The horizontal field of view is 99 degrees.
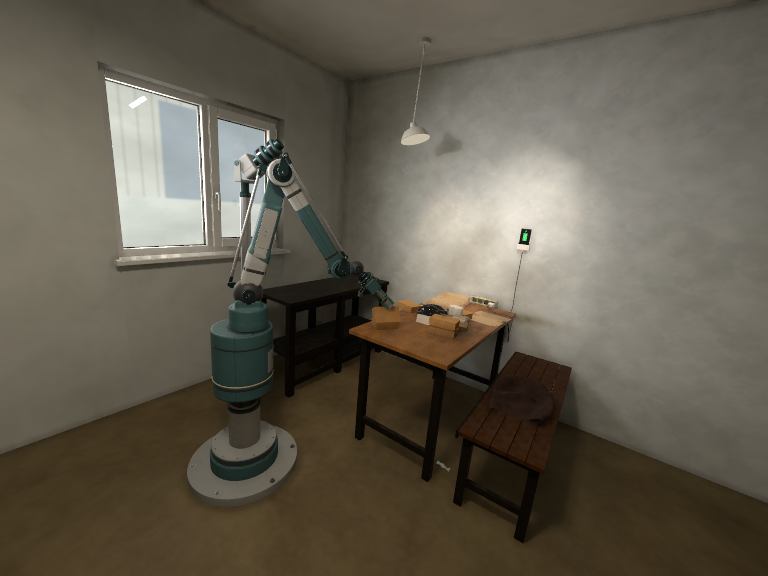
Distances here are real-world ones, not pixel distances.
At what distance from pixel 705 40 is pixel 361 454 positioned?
2983 millimetres

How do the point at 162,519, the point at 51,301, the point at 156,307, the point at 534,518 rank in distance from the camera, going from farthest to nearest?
1. the point at 156,307
2. the point at 51,301
3. the point at 534,518
4. the point at 162,519

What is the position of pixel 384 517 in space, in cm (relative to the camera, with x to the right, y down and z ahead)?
(0.2, 111.1, 159.3)

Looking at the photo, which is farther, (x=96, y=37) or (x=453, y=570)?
(x=96, y=37)

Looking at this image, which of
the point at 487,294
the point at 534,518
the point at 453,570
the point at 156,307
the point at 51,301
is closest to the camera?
the point at 453,570

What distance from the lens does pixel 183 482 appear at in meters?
1.690

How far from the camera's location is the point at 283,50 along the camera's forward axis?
8.444ft

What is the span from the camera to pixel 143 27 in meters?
1.875

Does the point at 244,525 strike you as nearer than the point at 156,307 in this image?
Yes

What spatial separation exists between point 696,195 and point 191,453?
3226 mm

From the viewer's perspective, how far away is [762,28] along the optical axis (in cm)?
164.0

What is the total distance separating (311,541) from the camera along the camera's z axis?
1452 mm

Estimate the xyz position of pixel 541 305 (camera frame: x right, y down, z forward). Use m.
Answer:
(1.166, 0.130, 2.437)

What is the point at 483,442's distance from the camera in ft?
4.941

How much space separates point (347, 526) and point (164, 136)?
4.045 meters

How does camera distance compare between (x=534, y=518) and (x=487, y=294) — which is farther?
(x=487, y=294)

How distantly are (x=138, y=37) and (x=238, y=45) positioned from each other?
63.7 centimetres

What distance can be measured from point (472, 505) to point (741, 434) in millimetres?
1642

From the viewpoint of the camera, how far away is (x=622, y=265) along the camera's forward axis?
83.22 inches

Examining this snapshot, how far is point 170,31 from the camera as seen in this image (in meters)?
1.978

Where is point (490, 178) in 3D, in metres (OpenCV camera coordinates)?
(0.816, -0.839, 2.521)

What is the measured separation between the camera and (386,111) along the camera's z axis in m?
2.975

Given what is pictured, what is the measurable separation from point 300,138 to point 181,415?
233.7 centimetres
